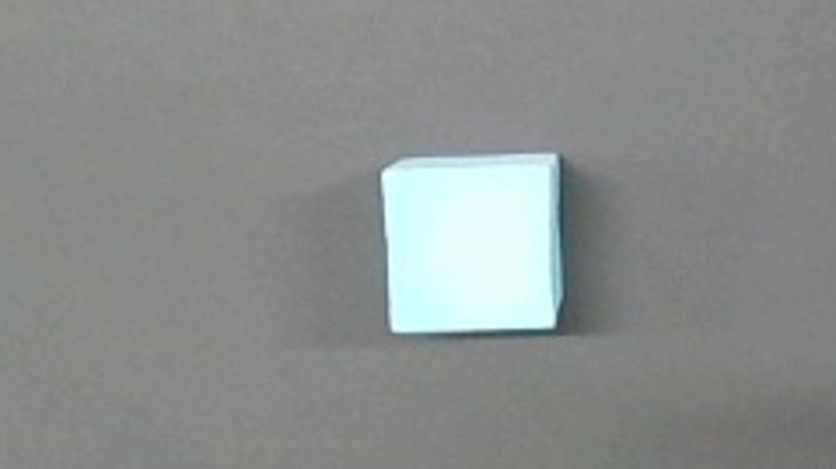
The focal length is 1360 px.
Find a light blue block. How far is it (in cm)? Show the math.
Location: (477, 239)
Edge pixels: (473, 155), (473, 334)
Size in pixels = 334 - 155 = 179 px
Physical size ≈ 6.5 cm
Distance = focal length × physical size / size in pixels = 1360 × 6.5 / 179 = 49.4 cm
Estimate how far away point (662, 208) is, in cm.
53.7
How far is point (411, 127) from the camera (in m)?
0.534
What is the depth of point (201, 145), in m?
0.540
